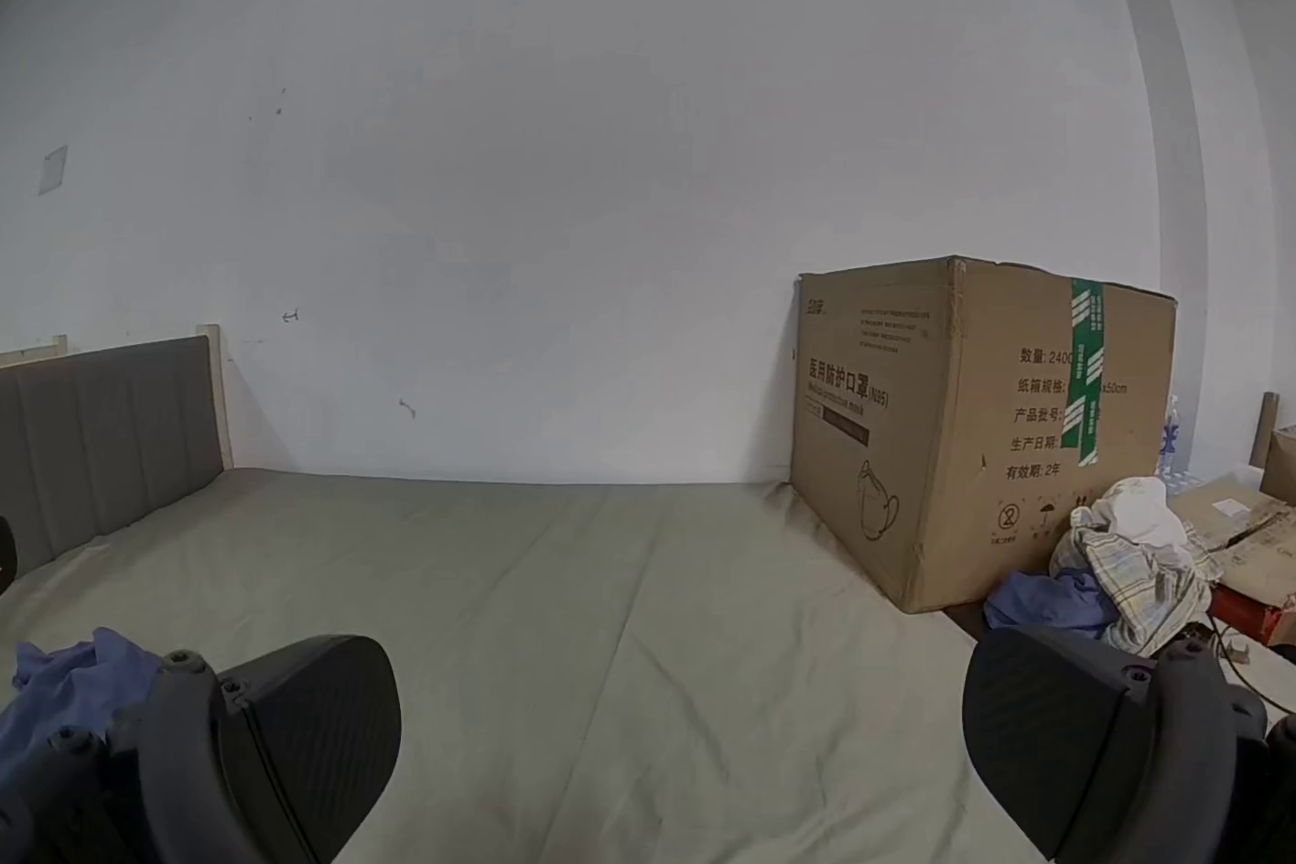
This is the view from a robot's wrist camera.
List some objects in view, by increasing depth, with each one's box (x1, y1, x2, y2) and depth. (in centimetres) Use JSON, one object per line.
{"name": "blue cloth", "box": [984, 570, 1118, 637], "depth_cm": 50.2}
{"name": "large brown cardboard box", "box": [791, 257, 1175, 612], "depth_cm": 61.6}

